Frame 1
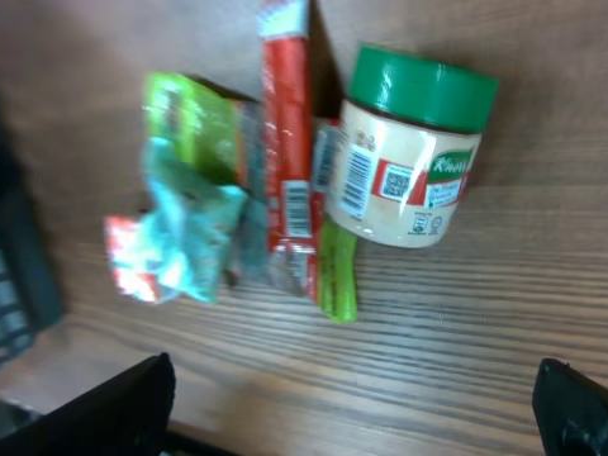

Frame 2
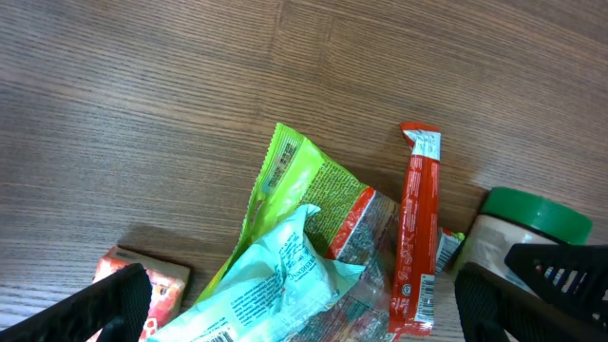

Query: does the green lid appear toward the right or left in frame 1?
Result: right
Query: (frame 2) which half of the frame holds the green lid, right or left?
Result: right
